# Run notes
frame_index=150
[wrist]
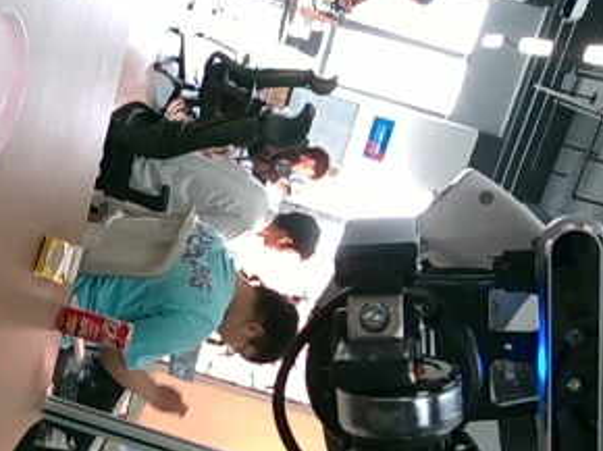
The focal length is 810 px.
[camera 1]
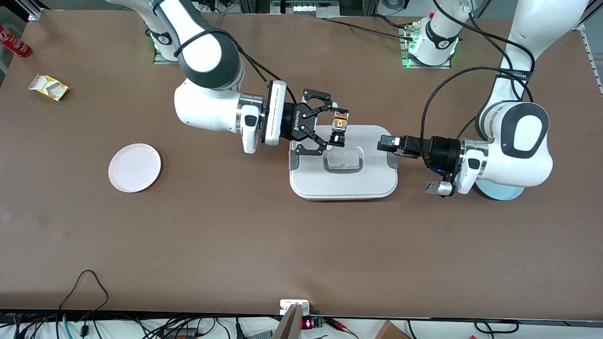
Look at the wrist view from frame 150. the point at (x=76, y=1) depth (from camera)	44.3 inches
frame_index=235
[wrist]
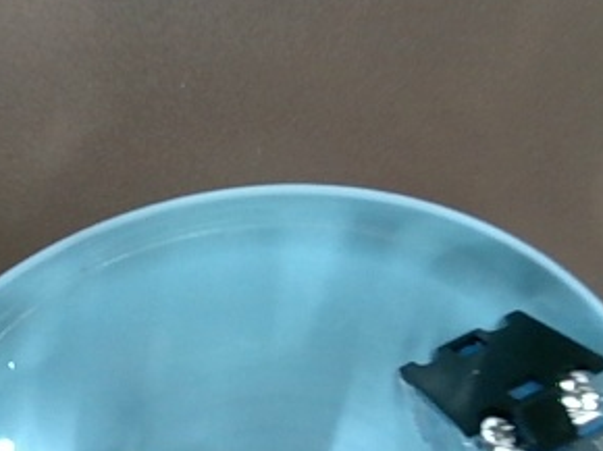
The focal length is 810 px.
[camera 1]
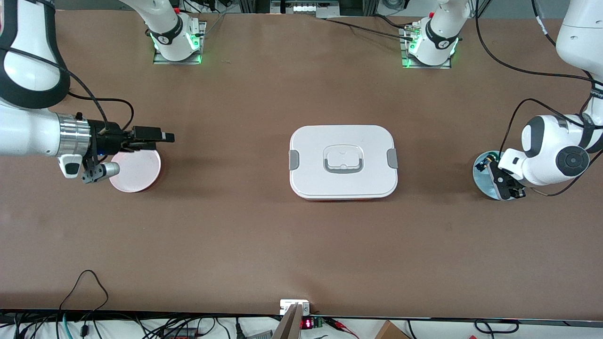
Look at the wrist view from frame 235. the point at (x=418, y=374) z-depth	6.5 inches
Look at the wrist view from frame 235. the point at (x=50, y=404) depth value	6.2 inches
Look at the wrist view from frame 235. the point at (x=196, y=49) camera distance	6.1 inches
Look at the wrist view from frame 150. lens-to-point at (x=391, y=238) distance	13.4 inches
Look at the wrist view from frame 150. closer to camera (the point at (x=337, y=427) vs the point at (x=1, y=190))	The point at (x=337, y=427)
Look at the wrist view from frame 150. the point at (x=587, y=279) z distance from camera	12.6 inches
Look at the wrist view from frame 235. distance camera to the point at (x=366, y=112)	6.4 inches
